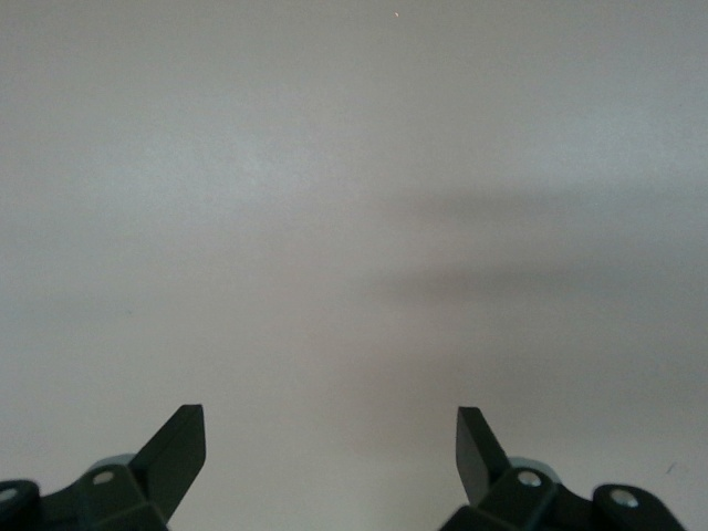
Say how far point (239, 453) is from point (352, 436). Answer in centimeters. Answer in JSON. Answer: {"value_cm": 15.7}
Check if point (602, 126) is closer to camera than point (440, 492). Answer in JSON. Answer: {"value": true}
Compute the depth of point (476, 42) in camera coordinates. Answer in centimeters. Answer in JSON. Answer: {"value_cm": 47.3}
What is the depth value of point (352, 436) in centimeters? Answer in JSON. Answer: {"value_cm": 57.4}
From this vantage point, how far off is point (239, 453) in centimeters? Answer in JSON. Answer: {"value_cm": 58.3}
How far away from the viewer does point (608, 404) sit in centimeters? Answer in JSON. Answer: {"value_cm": 55.0}
